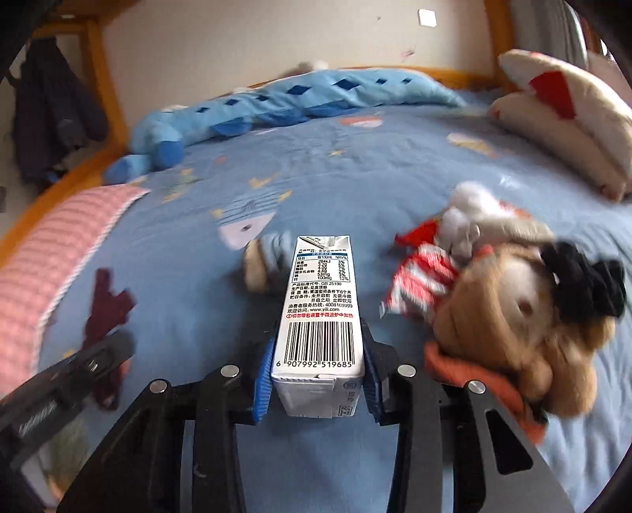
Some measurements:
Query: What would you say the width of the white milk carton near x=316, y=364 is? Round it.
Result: 4 cm
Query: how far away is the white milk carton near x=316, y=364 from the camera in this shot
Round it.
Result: 9 cm
